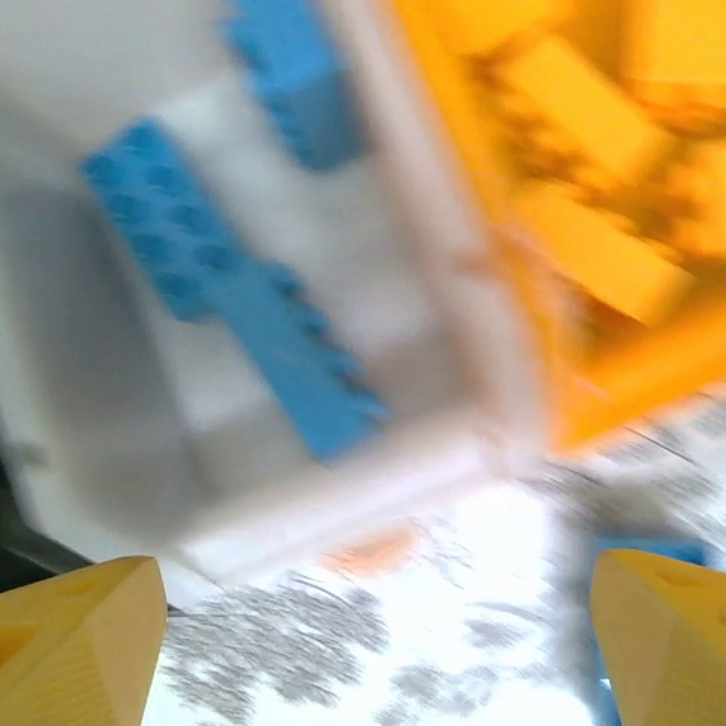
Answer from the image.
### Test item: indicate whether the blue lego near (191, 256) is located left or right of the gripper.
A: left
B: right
A: left

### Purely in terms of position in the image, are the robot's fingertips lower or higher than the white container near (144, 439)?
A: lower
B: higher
A: lower

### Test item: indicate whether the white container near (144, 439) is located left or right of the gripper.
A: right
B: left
B: left

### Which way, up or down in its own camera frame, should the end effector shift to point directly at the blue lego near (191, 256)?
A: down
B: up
B: up

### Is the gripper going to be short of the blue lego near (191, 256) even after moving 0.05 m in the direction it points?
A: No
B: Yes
B: Yes

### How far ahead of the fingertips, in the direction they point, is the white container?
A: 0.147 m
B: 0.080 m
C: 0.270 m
B: 0.080 m

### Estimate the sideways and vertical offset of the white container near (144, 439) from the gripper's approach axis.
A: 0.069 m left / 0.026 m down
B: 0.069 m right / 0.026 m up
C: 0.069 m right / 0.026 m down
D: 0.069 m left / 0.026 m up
A: 0.069 m left / 0.026 m down

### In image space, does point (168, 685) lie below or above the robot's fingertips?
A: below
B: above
A: below

